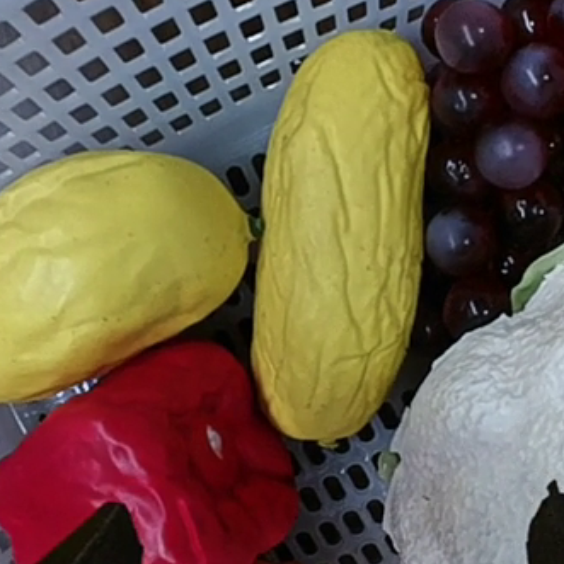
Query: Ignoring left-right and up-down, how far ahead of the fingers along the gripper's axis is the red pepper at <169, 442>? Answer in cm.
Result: 3.4 centimetres or so.
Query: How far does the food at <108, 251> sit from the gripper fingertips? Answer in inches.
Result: 3.3 inches from the fingertips.
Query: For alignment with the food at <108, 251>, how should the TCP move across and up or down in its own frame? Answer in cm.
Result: Shift 5.4 centimetres to the left and 2.8 centimetres up.
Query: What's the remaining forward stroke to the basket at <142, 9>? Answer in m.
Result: 0.069 metres more.
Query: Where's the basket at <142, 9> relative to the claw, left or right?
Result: Confirmed: left.
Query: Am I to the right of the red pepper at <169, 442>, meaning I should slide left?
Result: Yes.
